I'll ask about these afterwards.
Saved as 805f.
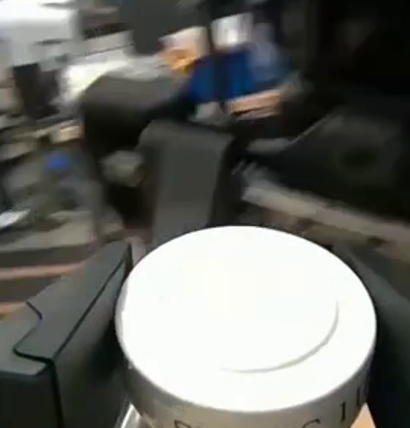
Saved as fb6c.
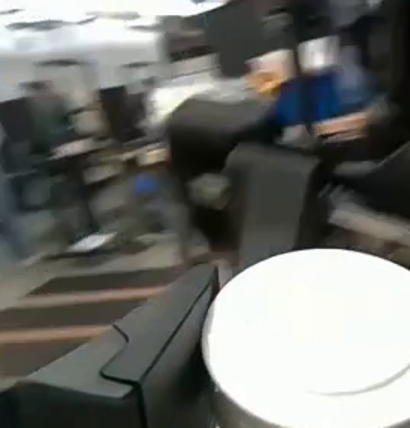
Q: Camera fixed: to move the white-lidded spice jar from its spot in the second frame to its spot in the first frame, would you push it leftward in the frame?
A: Yes.
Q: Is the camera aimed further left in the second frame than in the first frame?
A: Yes.
